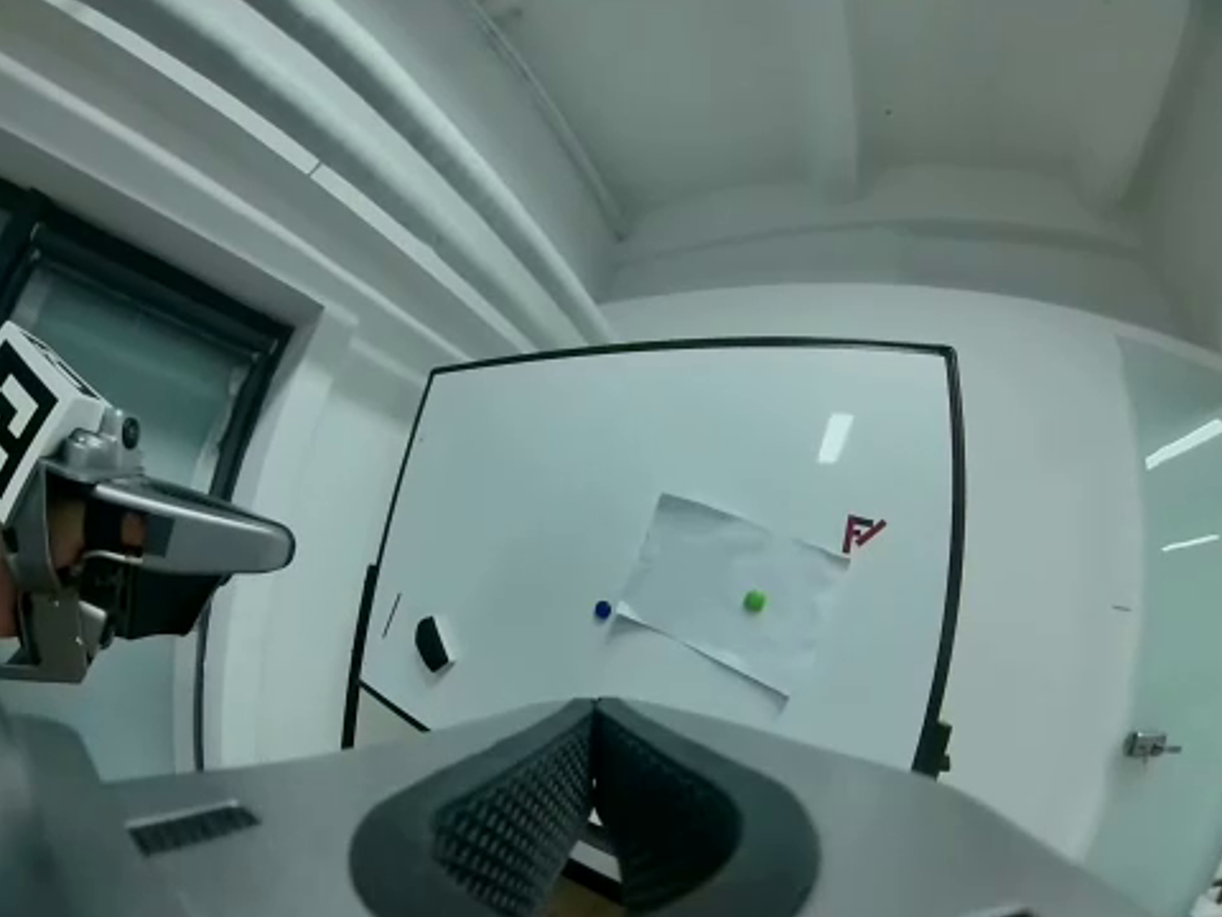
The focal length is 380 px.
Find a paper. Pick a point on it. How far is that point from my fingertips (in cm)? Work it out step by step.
Where the fingertips would meet: at (567, 682), depth ≈ 10.7 cm
Paper: at (698, 569), depth ≈ 58.7 cm
Ahead = object depth - fingertip depth = 58.7 - 10.7 = 48.0 cm
Right of the fingertips ≈ 17.5 cm
Down from the fingertips ≈ 5.4 cm
Distance = √(ahead² + right² + down²) = √(48.0² + 17.5² + 5.4²) = 51.4 cm
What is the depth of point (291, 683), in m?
0.88
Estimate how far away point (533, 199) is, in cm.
145.3
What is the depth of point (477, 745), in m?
0.08
